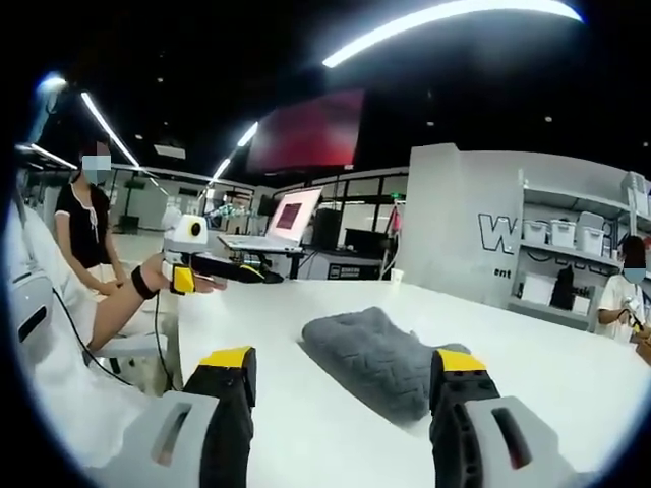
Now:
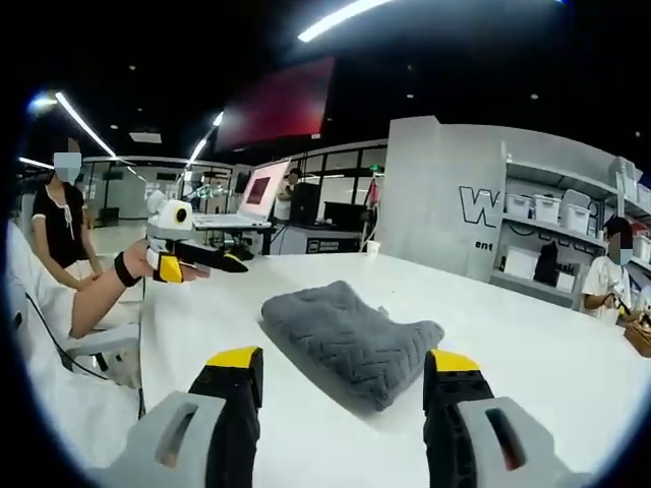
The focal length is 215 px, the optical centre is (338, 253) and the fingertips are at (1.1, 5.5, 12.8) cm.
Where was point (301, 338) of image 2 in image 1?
[345, 357]
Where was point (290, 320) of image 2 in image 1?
[331, 341]
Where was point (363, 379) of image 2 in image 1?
[404, 392]
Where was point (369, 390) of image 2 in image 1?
[409, 402]
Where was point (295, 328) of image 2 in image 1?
[339, 349]
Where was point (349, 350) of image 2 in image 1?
[390, 367]
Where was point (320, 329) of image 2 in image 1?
[363, 350]
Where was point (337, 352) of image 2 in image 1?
[380, 369]
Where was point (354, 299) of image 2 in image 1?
[387, 324]
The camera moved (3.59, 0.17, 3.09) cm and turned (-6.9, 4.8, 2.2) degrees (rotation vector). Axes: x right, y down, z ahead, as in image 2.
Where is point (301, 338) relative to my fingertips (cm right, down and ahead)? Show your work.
Same point in image 1: (345, 357)
Lens distortion: too large to triangulate
Depth ≈ 24.6 cm
Right of the camera ≈ -4.5 cm
Down from the camera ≈ 10.4 cm
From the fingertips = (right, down, depth) − fingertips = (-4.5, 10.4, 24.6) − (1.1, 5.5, 12.8) = (-5.6, 4.9, 11.8) cm
Between the fingers? no
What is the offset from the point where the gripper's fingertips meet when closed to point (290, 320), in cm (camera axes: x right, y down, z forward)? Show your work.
Same point in image 1: (331, 341)
Lens distortion: too large to triangulate
Depth ≈ 27.5 cm
Right of the camera ≈ -6.5 cm
Down from the camera ≈ 9.1 cm
From the fingertips = (right, down, depth) − fingertips = (-6.5, 9.1, 27.5) − (1.1, 5.5, 12.8) = (-7.6, 3.6, 14.7) cm
Between the fingers? no
